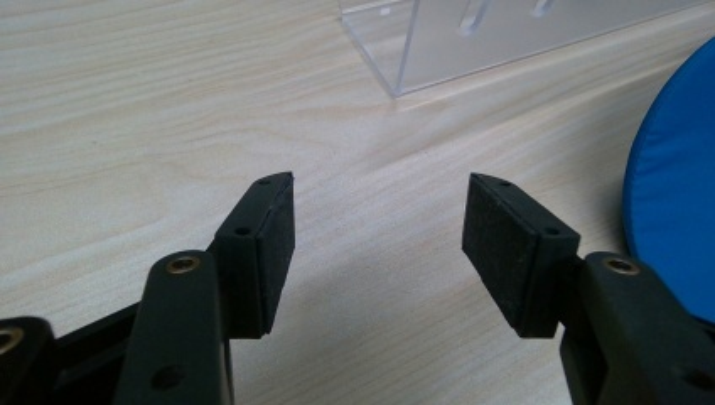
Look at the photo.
Relative to the camera, point (582,267) sits at a depth of 2.9 inches.
Looking at point (661,75) and the blue brim at (673,210), the one further back is point (661,75).
The segment joining point (582,267) and the blue brim at (673,210) has a length of 4.3 inches.
From the lens, point (356,164) is about 6.1 inches away.
The image puts point (105,39) at a depth of 7.0 inches.
Relative to point (297,356), point (621,91) is further back by 3.0 inches.
Point (145,149) appears at a camera distance of 5.9 inches.
